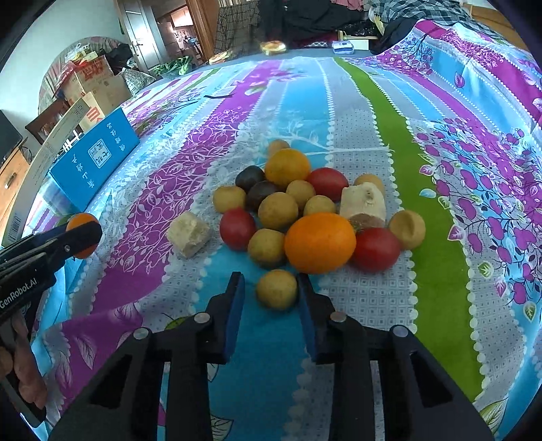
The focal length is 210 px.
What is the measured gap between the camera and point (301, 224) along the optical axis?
0.11 meters

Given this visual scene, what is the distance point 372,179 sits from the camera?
0.13 metres

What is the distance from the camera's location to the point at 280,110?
261 millimetres

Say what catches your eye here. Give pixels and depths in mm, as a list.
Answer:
- larger orange (320, 243): 101 mm
- small tan fruit (277, 289): 104 mm

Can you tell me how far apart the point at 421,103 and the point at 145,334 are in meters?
0.43

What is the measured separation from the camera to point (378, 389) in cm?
7.0

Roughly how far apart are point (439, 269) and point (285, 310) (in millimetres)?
103

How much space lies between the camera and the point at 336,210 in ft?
0.42

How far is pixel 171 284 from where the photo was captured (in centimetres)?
13.1

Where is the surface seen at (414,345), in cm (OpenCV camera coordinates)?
(5.3, 4.4, 5.4)

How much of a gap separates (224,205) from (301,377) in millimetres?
122

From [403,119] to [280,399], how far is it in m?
0.31

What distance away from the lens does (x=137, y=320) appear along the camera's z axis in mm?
115

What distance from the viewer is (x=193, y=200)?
6.95 inches

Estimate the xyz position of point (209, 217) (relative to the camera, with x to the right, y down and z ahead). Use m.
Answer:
(-0.049, -0.007, 0.162)

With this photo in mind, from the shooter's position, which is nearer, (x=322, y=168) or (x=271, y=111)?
(x=322, y=168)

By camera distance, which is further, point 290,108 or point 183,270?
point 290,108

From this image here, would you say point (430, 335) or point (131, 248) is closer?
point (430, 335)
